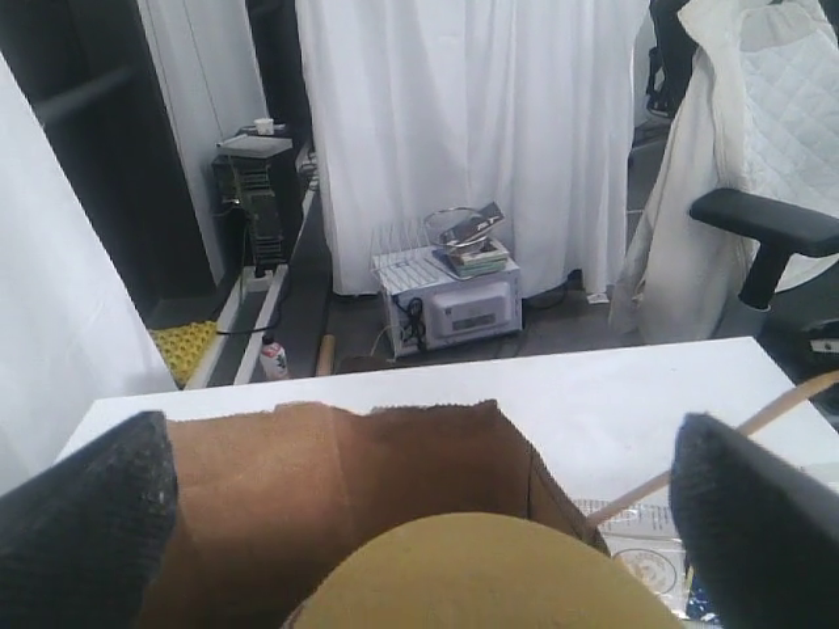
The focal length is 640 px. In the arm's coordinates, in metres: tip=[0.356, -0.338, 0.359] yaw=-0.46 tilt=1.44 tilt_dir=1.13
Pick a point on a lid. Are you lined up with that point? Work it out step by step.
Lid: at (485, 577)
Spot straight below the gripper: (455, 596)
Gap right in the picture: about 0.007 m
Gap up in the picture: about 0.006 m
Picture right, in the arm's axes = (cos(yaw), sin(yaw)) = (cos(-0.46), sin(-0.46)) = (0.896, -0.444)
Picture up, in the arm's axes = (-sin(yaw), cos(yaw)) = (0.444, 0.896)
Move = gap right * picture right + gap up * picture up = 0.007 * (0.896, -0.444) + 0.006 * (0.444, 0.896) = (0.009, 0.002) m
Goal = tip + move = (0.356, -0.338) + (0.009, 0.002) = (0.365, -0.336) m
Distance to move = sqrt(0.009^2 + 0.002^2) = 0.009 m
Lined up (within 0.02 m)? 0.009 < 0.02, so yes
